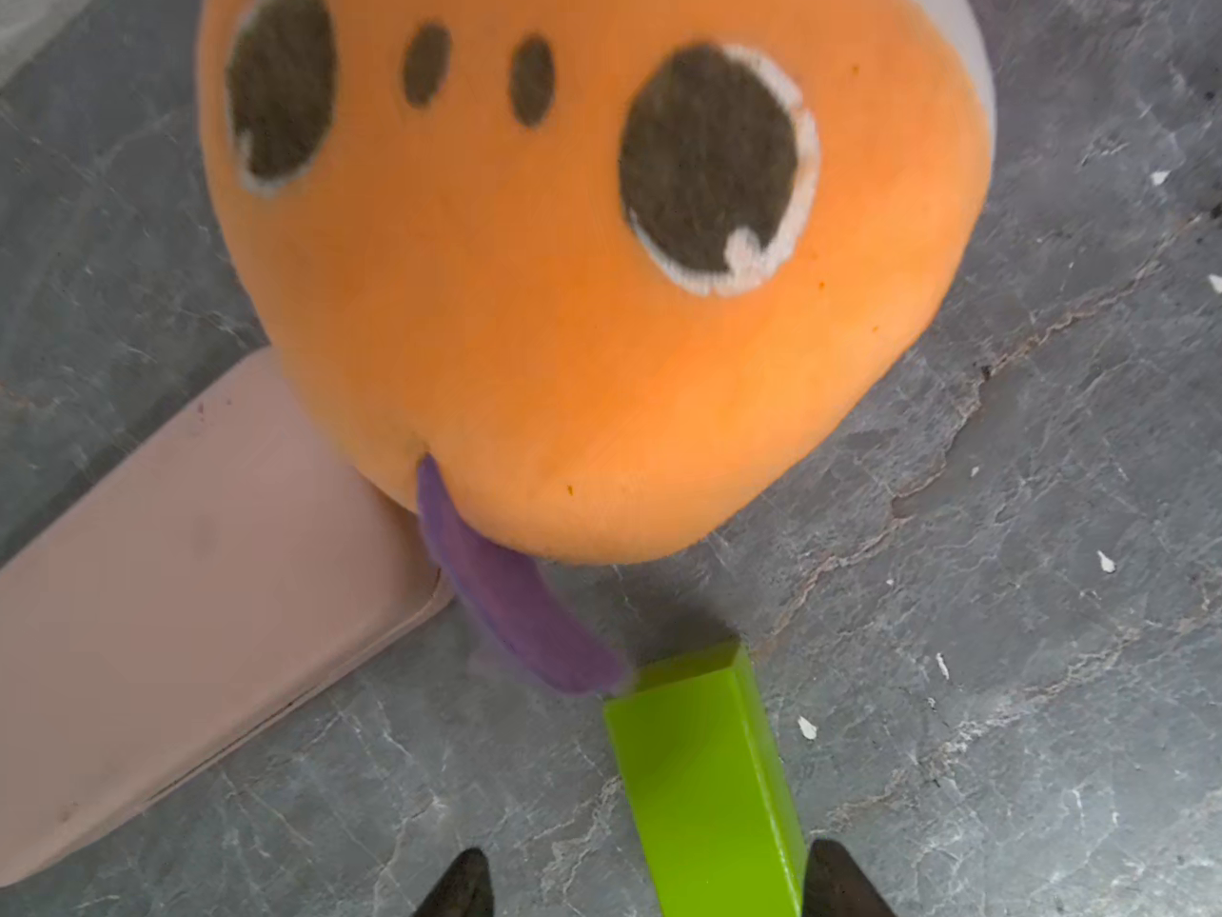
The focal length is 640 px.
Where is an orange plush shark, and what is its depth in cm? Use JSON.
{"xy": [586, 277], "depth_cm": 7.3}
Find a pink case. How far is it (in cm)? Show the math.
Pixel: (161, 616)
Edge pixels: (63, 512), (226, 752)
Size in pixels = √((226 - 63)² + (752 - 512)²) = 290 px
True size ≈ 7.0 cm
Depth = focal length · true size / size in pixels = 640 · 7.0 / 290 = 15.4 cm
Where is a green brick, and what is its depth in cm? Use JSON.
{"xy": [697, 833], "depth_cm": 12.6}
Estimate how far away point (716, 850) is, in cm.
12.5
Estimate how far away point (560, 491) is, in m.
0.083
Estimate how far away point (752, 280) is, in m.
0.075
